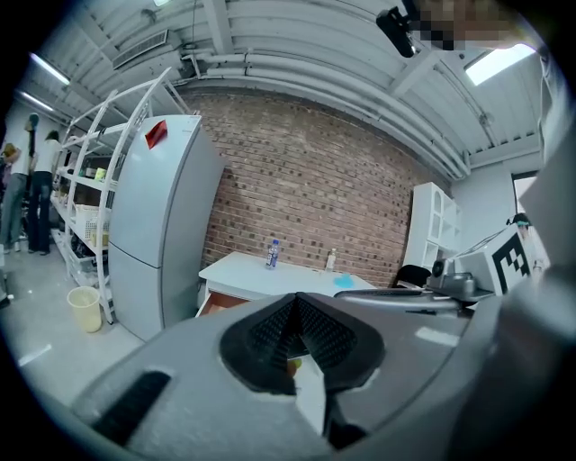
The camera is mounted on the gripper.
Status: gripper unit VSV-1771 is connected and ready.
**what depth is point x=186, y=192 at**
0.670m

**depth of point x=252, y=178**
1.152m

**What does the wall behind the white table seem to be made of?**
It seems to be made of brick.

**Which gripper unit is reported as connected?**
VSV-1771

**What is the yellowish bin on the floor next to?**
The white metal rack

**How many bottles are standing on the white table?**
Two

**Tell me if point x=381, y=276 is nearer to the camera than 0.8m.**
nope

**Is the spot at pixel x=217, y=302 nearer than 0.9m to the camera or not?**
yep

